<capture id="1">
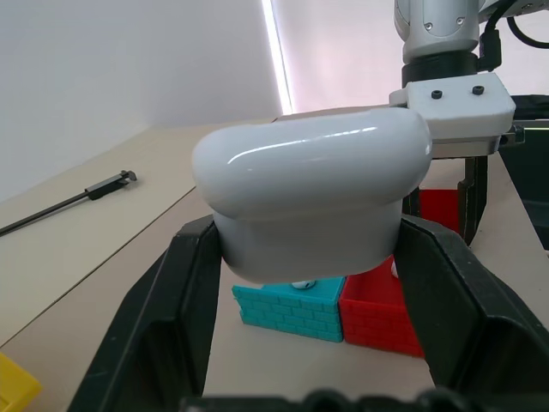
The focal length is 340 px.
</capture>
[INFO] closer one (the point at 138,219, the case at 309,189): The case at 309,189.
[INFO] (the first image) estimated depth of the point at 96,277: 0.318 metres.
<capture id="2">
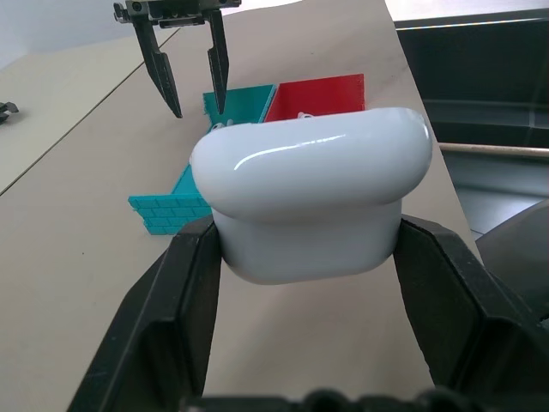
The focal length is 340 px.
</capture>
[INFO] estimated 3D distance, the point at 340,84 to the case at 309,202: 0.241 metres.
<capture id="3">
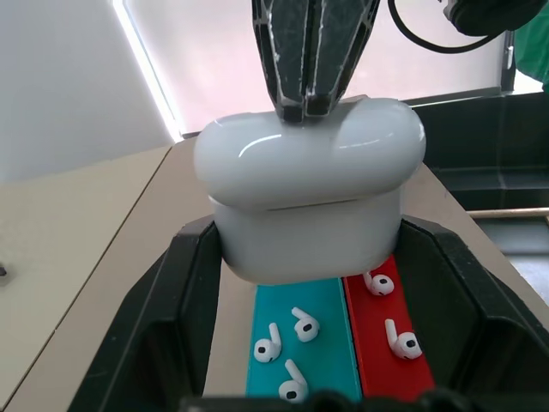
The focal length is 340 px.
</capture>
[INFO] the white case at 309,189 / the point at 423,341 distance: 0.045 metres.
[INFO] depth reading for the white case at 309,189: 0.074 metres.
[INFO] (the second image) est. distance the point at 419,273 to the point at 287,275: 0.033 metres.
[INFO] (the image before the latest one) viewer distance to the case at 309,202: 0.070 metres.
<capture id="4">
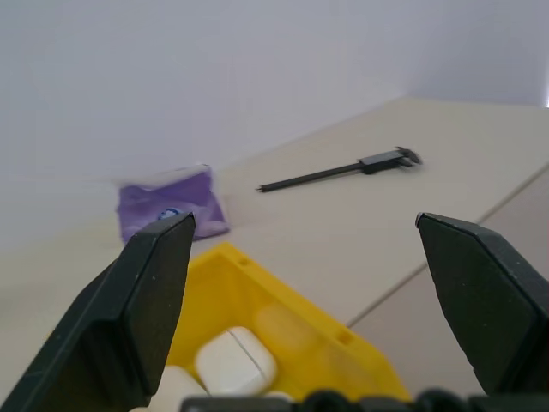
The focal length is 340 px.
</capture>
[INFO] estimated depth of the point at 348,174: 0.464 metres.
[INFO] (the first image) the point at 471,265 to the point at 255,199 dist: 0.046 metres.
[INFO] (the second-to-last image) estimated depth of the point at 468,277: 0.066 metres.
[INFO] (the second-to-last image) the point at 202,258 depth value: 0.079 metres.
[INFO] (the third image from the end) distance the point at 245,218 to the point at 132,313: 0.029 metres.
